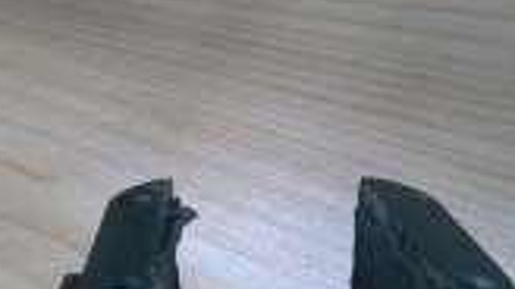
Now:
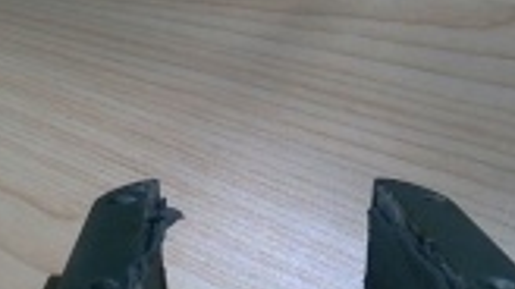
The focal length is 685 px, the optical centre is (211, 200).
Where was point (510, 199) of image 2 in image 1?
[458, 139]
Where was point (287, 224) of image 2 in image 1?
[254, 174]
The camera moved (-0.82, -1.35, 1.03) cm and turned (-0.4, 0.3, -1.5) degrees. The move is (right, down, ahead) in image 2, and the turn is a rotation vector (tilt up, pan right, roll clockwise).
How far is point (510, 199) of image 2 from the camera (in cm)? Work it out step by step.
In image 1: (458, 139)
Lens distortion: small
With the camera's turn undone = (458, 139) rotated by (0.4, -0.3, 1.5) degrees = (456, 141)
Shift in y = 141 - 199 = -58 px
Pixels from centre = 141 - 200 = -59 px
Depth = (focal length · move down - pixels from centre · move ahead) / shift = (685 · (-1.35) - (-59) · 1.03) / (-58) = (-924.75 - (-60.77)) / (-58) = -863.98 / (-58) = 14.9 cm
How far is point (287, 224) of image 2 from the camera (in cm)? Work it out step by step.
In image 1: (254, 174)
Lens distortion: small
With the camera's turn undone = (254, 174) rotated by (0.4, -0.3, 1.5) degrees = (251, 170)
Shift in y = 170 - 224 = -54 px
Pixels from centre = 170 - 200 = -30 px
Depth = (focal length · move down - pixels from centre · move ahead) / shift = (685 · (-1.35) - (-30) · 1.03) / (-54) = (-924.75 - (-30.9)) / (-54) = -893.85 / (-54) = 16.6 cm
